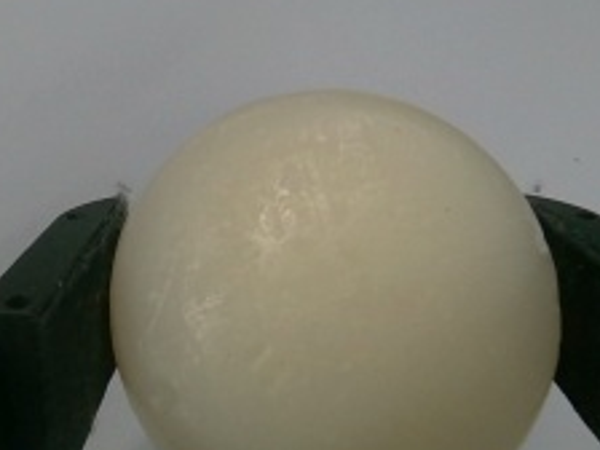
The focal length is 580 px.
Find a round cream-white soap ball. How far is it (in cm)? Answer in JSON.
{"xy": [336, 304], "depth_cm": 7.2}
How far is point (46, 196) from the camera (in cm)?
18.7
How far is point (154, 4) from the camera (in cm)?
22.3
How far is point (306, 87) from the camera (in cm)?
20.6
